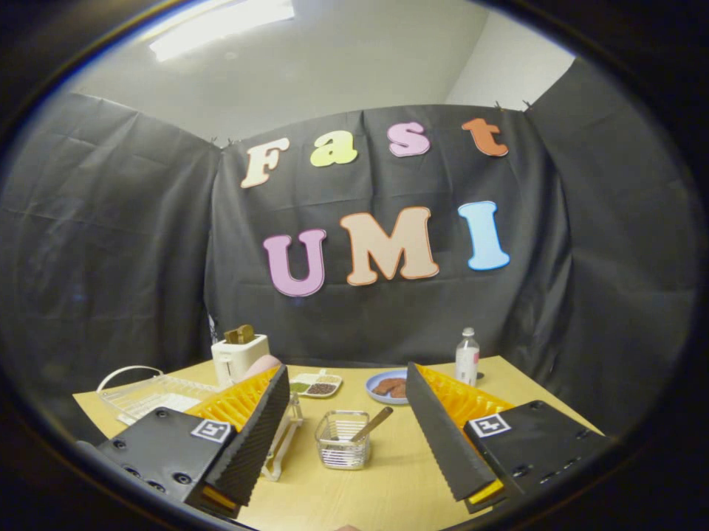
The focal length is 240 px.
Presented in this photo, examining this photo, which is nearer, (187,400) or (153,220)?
(187,400)

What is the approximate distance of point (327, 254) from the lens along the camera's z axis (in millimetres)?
1005

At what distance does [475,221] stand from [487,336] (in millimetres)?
510

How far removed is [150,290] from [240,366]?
577 millimetres

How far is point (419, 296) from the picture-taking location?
90.0 cm

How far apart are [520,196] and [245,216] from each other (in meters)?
1.24

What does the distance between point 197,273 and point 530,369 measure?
4.938 ft

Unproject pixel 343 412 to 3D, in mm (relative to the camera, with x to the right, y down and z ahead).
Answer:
(-18, 297, 351)

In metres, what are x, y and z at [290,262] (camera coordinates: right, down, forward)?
(-0.280, -0.014, 1.036)

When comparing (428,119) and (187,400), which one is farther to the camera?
(428,119)

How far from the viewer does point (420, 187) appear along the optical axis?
93.3cm

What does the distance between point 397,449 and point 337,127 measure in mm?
1407

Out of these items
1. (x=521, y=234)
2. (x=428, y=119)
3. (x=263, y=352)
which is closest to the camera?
(x=263, y=352)

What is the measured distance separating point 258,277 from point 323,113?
1.06 metres

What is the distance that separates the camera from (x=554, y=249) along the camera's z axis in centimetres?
69.4

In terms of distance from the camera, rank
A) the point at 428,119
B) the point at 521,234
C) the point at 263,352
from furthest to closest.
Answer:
the point at 428,119 → the point at 521,234 → the point at 263,352

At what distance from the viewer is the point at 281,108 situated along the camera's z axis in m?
1.10

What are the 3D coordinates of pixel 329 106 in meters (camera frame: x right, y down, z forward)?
(-0.135, -1.020, 1.058)

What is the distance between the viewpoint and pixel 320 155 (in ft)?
3.44

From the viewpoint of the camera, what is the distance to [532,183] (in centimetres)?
74.8

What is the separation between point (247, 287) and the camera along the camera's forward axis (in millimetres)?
1039

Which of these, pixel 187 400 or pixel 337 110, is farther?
pixel 337 110

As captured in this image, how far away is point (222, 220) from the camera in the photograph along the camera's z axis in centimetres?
104.5
